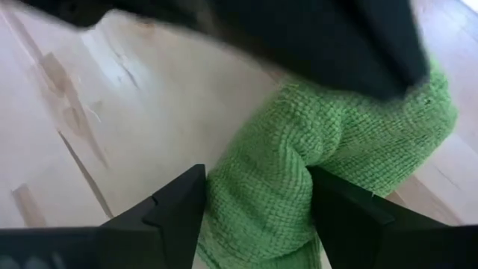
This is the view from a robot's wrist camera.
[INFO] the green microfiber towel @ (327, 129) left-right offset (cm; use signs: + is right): 2.0
